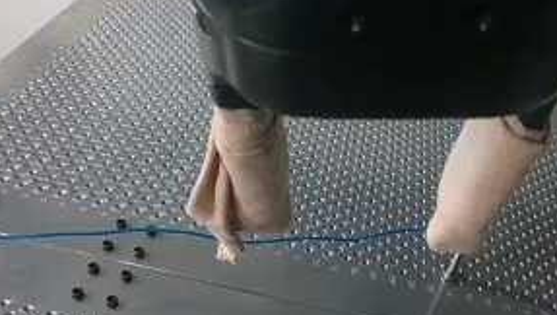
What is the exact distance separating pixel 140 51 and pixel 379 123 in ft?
1.167

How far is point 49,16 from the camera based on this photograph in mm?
1812

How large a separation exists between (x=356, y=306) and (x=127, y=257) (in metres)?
0.221

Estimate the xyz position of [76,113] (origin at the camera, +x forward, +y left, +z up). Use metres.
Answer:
(0.738, 0.240, 0.052)

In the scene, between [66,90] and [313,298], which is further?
[66,90]

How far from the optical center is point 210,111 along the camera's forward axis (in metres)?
0.779

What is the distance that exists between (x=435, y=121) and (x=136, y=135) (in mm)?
412

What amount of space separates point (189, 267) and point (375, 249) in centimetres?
19.4

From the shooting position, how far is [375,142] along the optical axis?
77.4cm

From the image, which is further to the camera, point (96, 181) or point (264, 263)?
point (96, 181)

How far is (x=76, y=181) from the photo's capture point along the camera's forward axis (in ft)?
2.111

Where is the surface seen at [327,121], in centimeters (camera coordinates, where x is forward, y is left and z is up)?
(80.0, -6.6, 4.9)

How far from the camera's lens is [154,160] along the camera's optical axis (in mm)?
688

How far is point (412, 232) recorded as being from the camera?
646 mm

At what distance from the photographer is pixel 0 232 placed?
577 mm

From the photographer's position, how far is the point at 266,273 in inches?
22.64

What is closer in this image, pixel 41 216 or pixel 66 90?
pixel 41 216

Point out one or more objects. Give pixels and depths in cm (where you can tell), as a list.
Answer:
- perforated table [51,117]: 72.4 cm
- thin blue cable [109,232]
